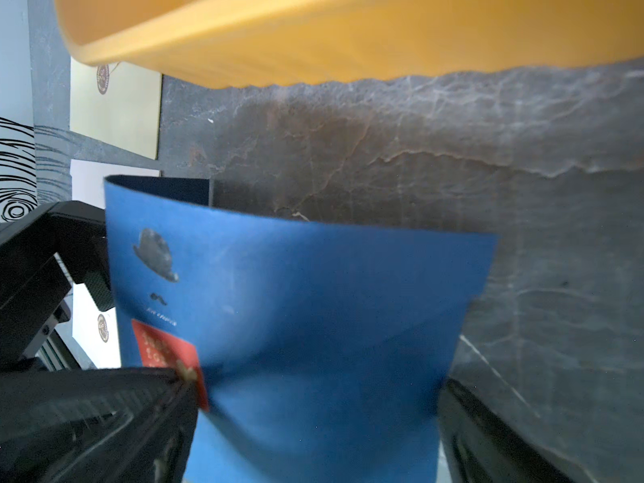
Moving forward 20 inches along where it's aimed, does the hand stay short of the paper seen at (115, 91)?
a: No
b: Yes
Answer: a
to get to the red square sticker, which way does the gripper go and how far on each axis
a: 2 inches to the right / 1 inch up / 0 inches forward
b: 2 inches to the left / 1 inch up / 0 inches forward
Answer: b
How far above or below the gripper's pointing line is the paper seen at (115, 91) in the wrist camera image?
a: 4 inches up
b: 4 inches down
Answer: a
Work out how far left or right the paper seen at (115, 91) is from the claw.
a: 7 inches to the left
b: 7 inches to the right
Answer: a
